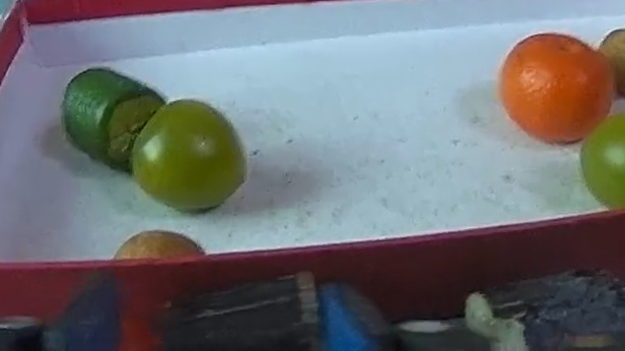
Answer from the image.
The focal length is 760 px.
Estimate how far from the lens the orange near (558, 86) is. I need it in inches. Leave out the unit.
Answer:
9.9
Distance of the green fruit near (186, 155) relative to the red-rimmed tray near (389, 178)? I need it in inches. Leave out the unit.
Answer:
2.8
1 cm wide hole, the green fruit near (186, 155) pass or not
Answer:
No
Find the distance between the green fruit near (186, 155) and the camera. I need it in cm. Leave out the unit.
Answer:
23.0
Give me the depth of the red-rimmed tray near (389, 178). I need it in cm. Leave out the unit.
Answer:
25.3
